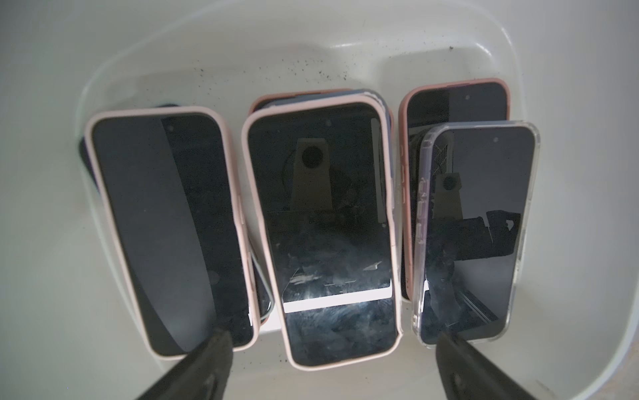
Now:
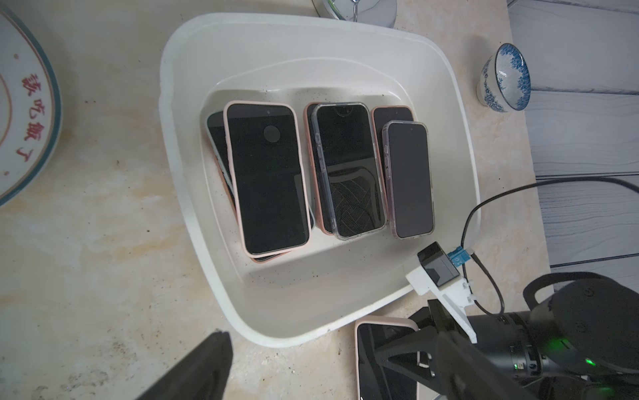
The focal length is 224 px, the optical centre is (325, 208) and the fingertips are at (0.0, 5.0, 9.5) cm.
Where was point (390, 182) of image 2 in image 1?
[422, 250]
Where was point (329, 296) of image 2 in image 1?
out of view
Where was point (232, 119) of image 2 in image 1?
[105, 148]
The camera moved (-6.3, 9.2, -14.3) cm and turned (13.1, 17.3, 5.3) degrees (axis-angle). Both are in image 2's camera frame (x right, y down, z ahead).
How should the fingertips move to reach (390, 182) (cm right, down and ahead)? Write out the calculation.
Match in image 1: (422, 250)
Lens distortion: small
Corrected for the turn = (422, 250) rotated by (-13.1, -17.3, -5.3) degrees = (358, 294)
Disparity in y = 294 - 182 = 112 px
Pixels from centre = 294 - 208 = 86 px
Depth = (focal length · move down - pixels from centre · move ahead) / disparity = (224 · 9.2 - 86 · (-14.3)) / 112 = (2060.8 - (-1229.8)) / 112 = 3290.6 / 112 = 29.4 cm
Right of the camera ≈ 8.5 cm
Down from the camera ≈ -3.2 cm
Offset = (right, down, depth) - fingertips = (8.5, -3.2, 29.4) - (0.0, 5.0, 9.5) = (8.5, -8.2, 19.9) cm
Between the fingers? no
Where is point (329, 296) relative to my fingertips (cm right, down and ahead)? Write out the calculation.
Match in image 1: out of view, so can't triangulate
Depth by eye ≈ 25.5 cm
Right of the camera ≈ 0.5 cm
Down from the camera ≈ 9.4 cm
Offset = (right, down, depth) - fingertips = (0.5, 9.4, 25.5) - (0.0, 5.0, 9.5) = (0.5, 4.4, 16.0) cm
Between the fingers? no
